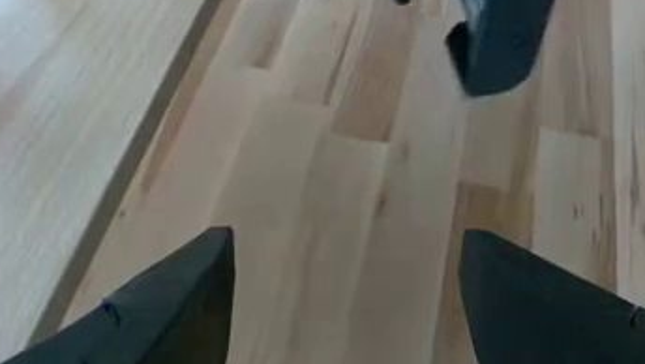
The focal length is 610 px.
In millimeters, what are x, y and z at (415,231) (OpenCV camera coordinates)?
(52, 27, 346)

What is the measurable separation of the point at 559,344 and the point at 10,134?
19.7 cm

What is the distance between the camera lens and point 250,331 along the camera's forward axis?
1.051 ft

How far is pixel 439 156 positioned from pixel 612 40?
15.6 cm

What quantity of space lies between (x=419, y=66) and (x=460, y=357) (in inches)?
7.61

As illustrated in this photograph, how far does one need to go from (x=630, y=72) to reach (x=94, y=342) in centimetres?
41.1

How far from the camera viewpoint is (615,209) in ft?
1.135

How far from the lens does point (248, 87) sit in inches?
16.06

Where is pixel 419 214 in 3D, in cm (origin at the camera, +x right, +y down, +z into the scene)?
(5.5, 1.8, 35.0)

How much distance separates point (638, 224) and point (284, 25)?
263 millimetres

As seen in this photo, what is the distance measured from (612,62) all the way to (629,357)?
0.385m

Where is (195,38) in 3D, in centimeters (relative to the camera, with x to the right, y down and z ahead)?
(-5.1, -5.8, 24.0)

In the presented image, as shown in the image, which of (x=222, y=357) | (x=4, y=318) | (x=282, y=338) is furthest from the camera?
(x=282, y=338)

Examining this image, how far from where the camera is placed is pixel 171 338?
6.8 cm

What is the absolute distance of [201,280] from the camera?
8.2 centimetres

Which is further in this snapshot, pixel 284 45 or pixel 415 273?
pixel 284 45

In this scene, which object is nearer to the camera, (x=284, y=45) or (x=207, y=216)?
(x=207, y=216)

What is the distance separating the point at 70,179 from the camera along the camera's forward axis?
0.654 ft

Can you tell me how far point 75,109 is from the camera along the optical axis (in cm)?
21.5

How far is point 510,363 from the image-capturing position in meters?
0.089

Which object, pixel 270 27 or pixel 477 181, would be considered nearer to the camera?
pixel 477 181

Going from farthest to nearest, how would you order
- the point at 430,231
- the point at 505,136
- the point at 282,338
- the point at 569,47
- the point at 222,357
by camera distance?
the point at 569,47 → the point at 505,136 → the point at 430,231 → the point at 282,338 → the point at 222,357

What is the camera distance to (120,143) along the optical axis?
20.6cm
